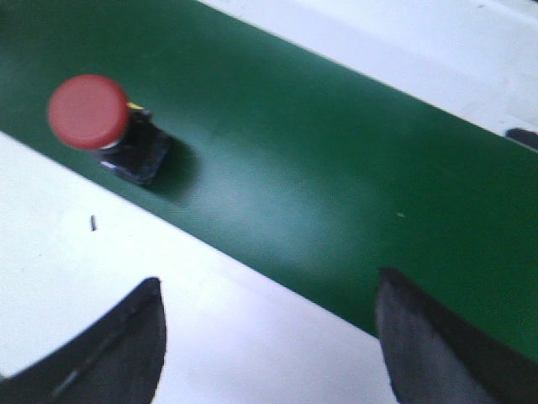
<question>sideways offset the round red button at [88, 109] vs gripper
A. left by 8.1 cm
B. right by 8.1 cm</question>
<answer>A</answer>
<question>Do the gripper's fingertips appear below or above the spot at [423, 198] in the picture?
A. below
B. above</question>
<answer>A</answer>
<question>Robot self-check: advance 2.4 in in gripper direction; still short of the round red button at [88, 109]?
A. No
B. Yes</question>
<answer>B</answer>
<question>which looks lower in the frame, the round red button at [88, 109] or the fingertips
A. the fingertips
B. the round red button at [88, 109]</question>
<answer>A</answer>
